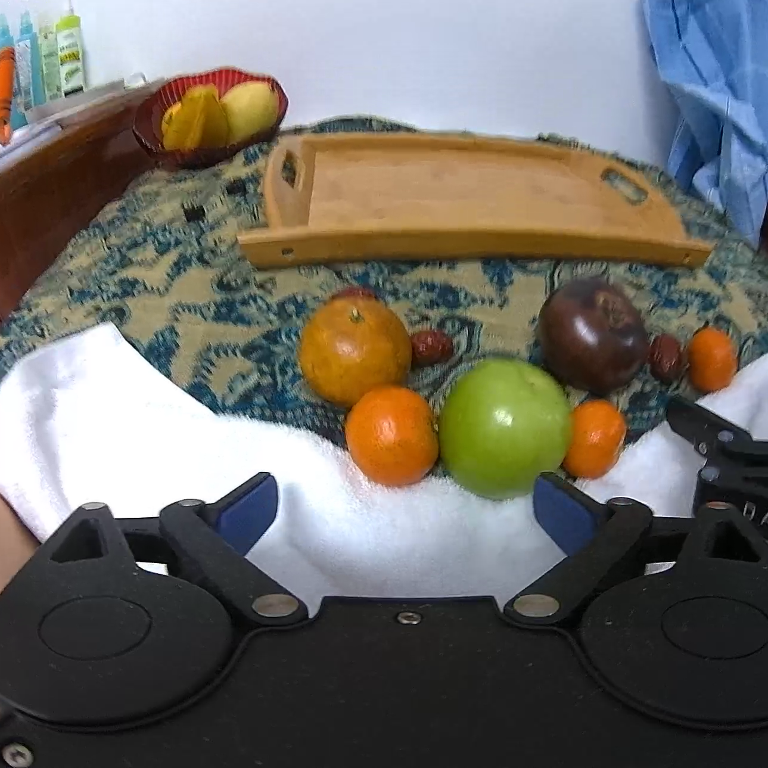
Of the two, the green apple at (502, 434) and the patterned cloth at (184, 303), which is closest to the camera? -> The green apple.
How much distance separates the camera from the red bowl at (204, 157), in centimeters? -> 47.2 cm.
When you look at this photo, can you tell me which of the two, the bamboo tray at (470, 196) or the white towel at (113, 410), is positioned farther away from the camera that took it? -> The bamboo tray.
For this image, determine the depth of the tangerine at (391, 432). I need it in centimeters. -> 17.5 cm.
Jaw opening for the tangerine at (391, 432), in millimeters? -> 36 mm.
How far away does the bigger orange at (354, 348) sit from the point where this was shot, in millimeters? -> 194 mm.
